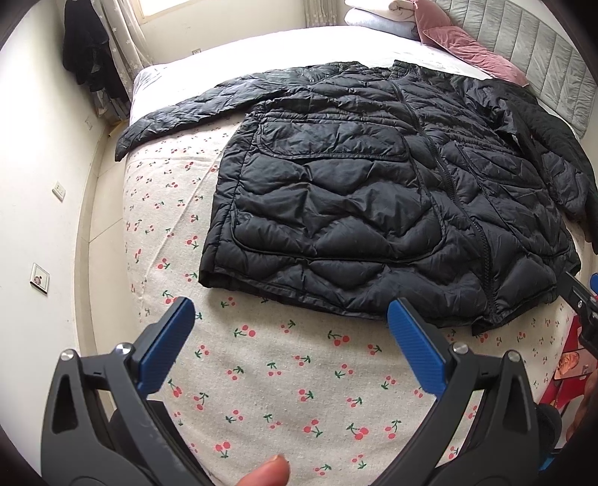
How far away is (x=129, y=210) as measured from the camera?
28.1cm

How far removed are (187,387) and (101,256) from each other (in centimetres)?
101.6

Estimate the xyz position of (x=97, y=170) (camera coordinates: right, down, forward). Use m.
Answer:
(-1.366, -0.478, 1.169)

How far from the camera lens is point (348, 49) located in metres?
0.644

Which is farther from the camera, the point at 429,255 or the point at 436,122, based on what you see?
the point at 436,122

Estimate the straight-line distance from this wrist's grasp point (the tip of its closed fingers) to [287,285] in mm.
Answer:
59

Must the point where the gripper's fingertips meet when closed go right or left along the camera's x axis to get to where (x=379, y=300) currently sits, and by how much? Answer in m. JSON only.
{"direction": "right", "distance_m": 0.071}

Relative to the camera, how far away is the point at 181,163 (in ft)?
1.050

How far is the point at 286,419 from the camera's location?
0.141 meters

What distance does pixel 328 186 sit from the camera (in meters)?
0.243

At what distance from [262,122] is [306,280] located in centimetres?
26.4

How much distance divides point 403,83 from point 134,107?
0.833 metres

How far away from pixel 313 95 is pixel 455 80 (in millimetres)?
454

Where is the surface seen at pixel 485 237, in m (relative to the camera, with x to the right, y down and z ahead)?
(0.213, 0.000, 0.183)

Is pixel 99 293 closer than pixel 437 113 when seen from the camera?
No

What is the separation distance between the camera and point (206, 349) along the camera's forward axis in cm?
17.6

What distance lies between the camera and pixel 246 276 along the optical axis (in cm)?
19.6

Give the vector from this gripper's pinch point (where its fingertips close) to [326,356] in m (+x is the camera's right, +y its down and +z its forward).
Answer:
(0.031, 0.063, 0.039)

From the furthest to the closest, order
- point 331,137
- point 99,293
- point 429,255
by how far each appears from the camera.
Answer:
point 99,293, point 331,137, point 429,255

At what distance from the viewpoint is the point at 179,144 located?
0.353m

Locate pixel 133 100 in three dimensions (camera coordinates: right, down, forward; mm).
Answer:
(-621, -546, 641)

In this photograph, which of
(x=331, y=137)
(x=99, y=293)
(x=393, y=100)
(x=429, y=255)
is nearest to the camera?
(x=429, y=255)

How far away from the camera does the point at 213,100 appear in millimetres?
412

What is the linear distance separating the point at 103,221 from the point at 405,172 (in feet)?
4.251

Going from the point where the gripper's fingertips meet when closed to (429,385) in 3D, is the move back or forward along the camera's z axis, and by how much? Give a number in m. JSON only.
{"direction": "back", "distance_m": 0.070}

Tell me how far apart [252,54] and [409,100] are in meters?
0.656
